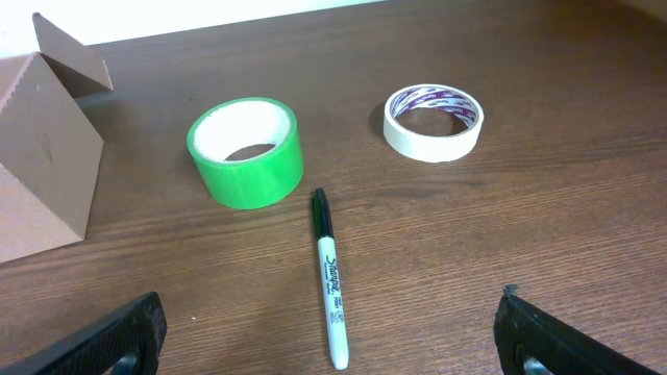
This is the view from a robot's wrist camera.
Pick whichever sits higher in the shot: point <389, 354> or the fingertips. the fingertips
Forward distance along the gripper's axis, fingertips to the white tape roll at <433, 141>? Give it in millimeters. approx. 214 millimeters
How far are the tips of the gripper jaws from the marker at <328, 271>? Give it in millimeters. approx. 138 millimeters
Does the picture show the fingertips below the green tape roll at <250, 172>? yes
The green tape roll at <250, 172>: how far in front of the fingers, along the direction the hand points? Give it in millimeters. approx. 164 millimeters
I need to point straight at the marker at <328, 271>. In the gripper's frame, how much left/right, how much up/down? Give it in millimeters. 2 millimeters left and 78 millimeters down
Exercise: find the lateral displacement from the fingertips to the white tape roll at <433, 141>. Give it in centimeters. 8.8 centimeters right
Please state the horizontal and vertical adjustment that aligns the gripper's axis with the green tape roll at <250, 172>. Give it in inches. 2.4 inches left and 1.0 inches down
